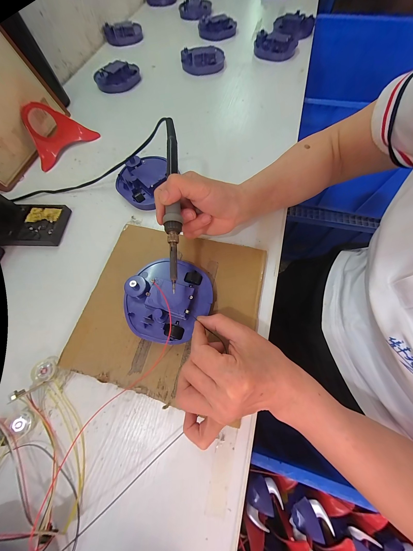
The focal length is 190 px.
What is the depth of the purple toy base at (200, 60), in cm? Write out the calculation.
Edges: (181, 60), (224, 60)
Physical span ≈ 11.5 cm
Span in pixels = 224 - 181 = 43 px
Depth = focal length · physical span / span in pixels = 190 · 11.5 / 43 = 50.8 cm
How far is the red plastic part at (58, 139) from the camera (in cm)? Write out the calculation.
Edges: (22, 106), (58, 160)
Physical span ≈ 12.8 cm
Span in pixels = √((58 - 22)² + (160 - 106)²) = 65 px
Depth = focal length · physical span / span in pixels = 190 · 12.8 / 65 = 37.4 cm
